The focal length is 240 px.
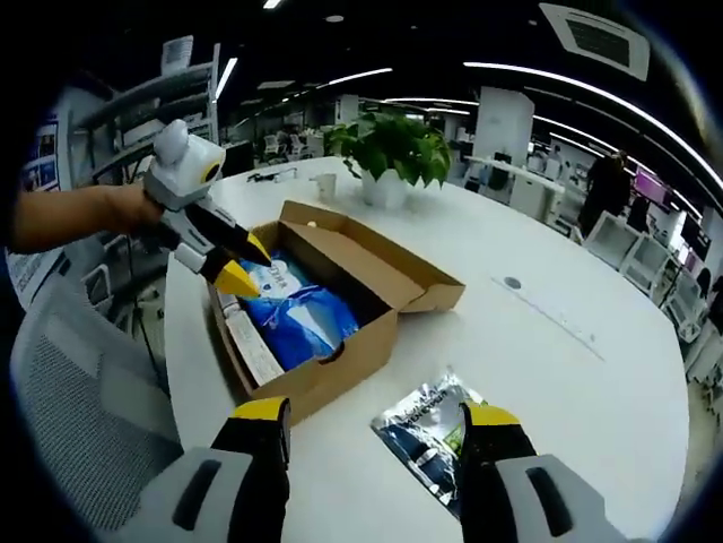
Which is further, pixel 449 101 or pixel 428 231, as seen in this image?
pixel 449 101

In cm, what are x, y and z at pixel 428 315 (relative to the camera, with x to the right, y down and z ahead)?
(8.5, 3.7, 35.2)

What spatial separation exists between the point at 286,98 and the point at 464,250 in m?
6.782

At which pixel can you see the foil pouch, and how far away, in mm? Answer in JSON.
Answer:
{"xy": [434, 436], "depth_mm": 207}

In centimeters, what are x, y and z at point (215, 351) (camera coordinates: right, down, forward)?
(-21.8, 8.5, 27.4)

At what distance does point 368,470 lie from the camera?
18.2 centimetres

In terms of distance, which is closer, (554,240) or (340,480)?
(340,480)

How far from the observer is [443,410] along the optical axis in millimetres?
231

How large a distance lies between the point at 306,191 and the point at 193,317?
0.667 meters

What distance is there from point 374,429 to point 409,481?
0.222ft

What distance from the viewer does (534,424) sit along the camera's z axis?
0.207m

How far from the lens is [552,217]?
2219 mm

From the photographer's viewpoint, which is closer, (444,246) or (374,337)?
(374,337)

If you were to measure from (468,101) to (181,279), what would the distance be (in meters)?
6.501

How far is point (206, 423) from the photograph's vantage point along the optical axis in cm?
19.2

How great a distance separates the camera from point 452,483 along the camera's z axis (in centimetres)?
16.5

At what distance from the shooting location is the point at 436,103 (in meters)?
4.598

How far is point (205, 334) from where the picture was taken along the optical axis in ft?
0.961
